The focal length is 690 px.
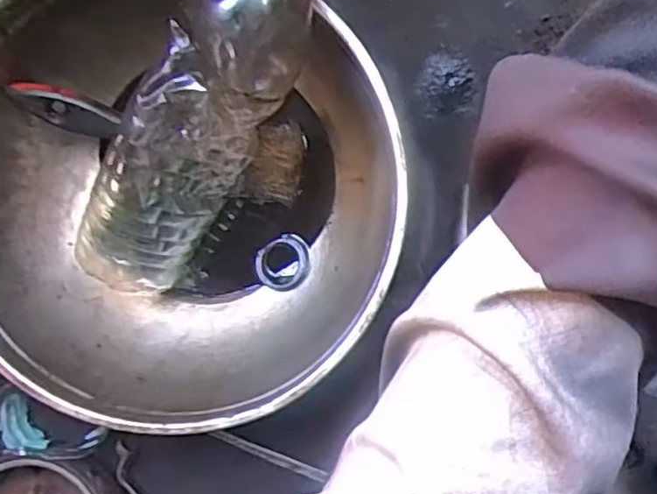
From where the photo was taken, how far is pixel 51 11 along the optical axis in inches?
15.59

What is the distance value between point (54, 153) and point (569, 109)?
14.41 inches

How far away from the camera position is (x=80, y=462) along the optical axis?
0.448 meters

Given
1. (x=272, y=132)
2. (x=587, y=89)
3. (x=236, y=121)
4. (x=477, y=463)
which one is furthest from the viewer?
(x=272, y=132)

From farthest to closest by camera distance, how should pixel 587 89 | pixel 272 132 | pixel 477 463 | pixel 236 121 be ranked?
pixel 272 132, pixel 236 121, pixel 477 463, pixel 587 89

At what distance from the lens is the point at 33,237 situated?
436 mm

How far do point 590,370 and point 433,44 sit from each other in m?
0.320

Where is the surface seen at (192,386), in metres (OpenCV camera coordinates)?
(-0.078, 0.081, 0.403)

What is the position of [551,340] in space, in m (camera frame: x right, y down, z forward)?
(0.056, 0.023, 0.169)

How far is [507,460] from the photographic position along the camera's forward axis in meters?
0.175

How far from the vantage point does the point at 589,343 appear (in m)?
0.168

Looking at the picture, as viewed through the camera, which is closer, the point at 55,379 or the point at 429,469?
the point at 429,469

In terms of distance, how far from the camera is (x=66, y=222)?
449 millimetres

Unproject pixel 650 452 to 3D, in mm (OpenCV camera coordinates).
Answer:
(219, 139, 450)

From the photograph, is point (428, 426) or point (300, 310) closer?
point (428, 426)

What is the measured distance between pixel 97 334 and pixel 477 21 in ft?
1.006

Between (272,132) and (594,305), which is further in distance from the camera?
(272,132)

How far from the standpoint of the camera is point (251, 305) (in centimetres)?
45.1

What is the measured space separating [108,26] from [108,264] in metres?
0.139

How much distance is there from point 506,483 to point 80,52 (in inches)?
14.60

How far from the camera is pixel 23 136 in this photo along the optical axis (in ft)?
1.405

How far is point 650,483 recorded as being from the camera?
449 millimetres

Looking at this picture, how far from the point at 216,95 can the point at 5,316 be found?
0.175m
